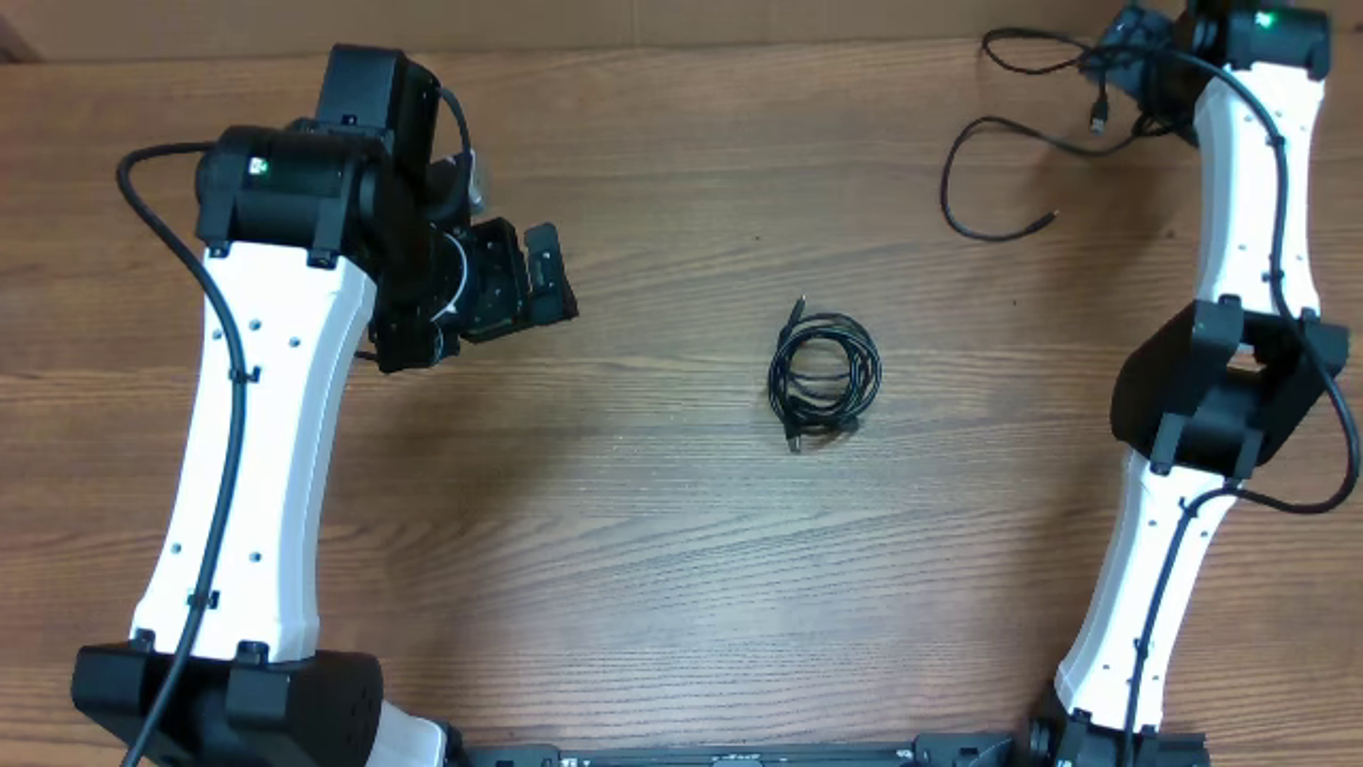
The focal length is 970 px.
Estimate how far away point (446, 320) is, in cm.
59.1
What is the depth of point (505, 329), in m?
0.61
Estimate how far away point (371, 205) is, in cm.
44.5
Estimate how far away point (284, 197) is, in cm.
43.2
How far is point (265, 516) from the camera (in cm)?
40.6
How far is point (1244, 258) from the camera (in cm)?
58.7
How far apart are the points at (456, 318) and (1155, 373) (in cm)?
43.8
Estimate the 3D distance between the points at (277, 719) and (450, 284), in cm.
26.6
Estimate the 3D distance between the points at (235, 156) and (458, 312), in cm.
17.7
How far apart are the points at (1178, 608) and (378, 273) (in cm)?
55.4
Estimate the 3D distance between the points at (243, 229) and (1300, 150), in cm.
61.4
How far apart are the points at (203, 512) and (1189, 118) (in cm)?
80.3
